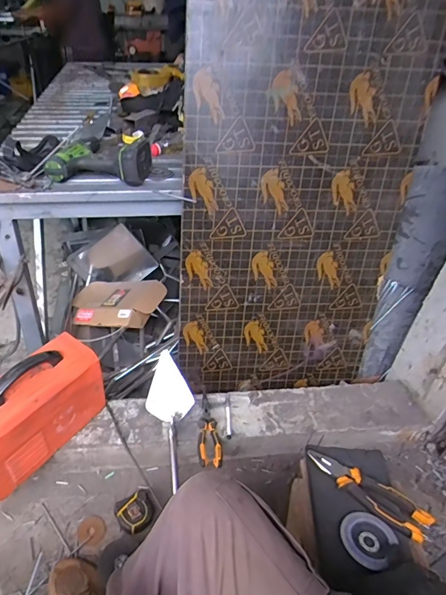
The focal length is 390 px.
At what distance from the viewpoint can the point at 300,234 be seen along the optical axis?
1.030 m

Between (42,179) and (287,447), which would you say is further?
(287,447)

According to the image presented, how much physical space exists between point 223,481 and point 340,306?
0.740 meters

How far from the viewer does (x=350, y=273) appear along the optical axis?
111.0 centimetres

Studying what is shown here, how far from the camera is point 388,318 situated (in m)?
1.229

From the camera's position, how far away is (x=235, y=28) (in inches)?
32.25

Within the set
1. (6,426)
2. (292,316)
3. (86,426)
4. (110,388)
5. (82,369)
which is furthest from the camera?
(110,388)

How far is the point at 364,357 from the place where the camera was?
126.9 centimetres

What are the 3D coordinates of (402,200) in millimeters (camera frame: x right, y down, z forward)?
(437, -238, 1062)

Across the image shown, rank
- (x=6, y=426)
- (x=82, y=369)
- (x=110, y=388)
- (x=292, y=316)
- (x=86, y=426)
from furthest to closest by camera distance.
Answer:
(x=110, y=388) → (x=292, y=316) → (x=86, y=426) → (x=82, y=369) → (x=6, y=426)

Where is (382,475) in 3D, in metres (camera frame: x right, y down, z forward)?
(0.268, 0.307, 0.712)

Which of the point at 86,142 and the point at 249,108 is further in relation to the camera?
the point at 86,142

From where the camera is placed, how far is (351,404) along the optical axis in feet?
3.659

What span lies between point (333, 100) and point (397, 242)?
41.3 centimetres

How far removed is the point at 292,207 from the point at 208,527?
75.4 cm

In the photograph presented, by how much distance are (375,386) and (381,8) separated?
897mm

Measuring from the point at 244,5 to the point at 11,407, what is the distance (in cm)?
92.6

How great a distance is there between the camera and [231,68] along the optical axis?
2.767 ft

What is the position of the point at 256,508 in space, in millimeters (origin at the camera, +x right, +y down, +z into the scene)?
(38, 265, 494)

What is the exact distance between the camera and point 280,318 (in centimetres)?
112.3

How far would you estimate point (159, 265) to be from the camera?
171.3 centimetres

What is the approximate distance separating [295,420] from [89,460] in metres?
0.537

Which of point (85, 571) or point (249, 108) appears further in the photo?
point (249, 108)
